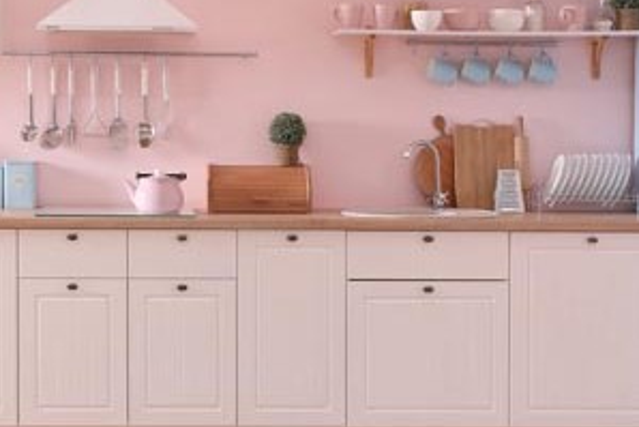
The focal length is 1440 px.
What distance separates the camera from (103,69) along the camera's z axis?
5157 millimetres

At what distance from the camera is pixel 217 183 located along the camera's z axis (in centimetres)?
498

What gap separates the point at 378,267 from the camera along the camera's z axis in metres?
4.76

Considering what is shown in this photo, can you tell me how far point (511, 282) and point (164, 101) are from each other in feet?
4.55

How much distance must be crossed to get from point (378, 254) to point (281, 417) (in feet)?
2.03

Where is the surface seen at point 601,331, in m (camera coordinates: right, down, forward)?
(0.92, 0.38, 4.85)

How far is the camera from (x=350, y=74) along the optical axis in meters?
5.25

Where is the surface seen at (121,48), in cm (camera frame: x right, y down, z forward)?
(-71, -60, 515)

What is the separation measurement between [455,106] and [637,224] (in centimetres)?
83

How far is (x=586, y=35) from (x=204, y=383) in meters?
1.78

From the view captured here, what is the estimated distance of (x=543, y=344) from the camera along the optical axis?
4.84m

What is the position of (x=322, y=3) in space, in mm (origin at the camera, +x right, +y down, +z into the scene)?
(13, -761, 5213)

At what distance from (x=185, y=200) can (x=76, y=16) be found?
815 millimetres

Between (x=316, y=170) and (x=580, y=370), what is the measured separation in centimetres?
115

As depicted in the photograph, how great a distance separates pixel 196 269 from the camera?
470cm

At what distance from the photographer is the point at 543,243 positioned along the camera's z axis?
15.8 feet

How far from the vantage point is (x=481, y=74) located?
5245 millimetres

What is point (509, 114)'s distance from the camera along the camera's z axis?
532 cm
